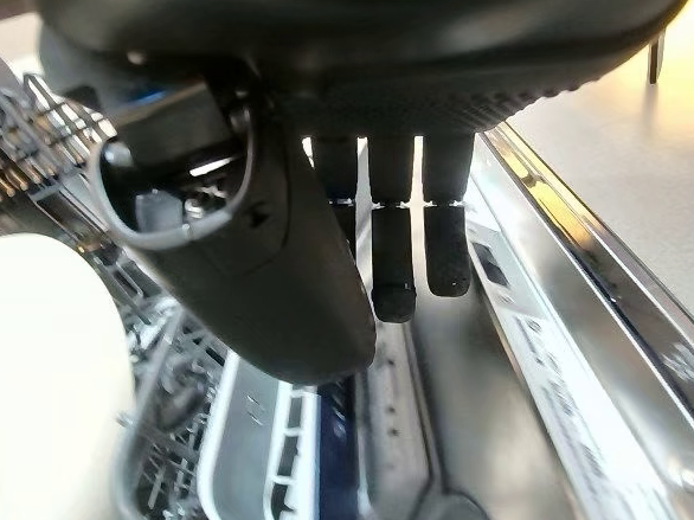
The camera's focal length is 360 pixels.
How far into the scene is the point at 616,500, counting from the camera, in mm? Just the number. 93
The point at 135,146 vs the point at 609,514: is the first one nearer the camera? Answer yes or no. yes
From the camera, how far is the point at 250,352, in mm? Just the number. 80
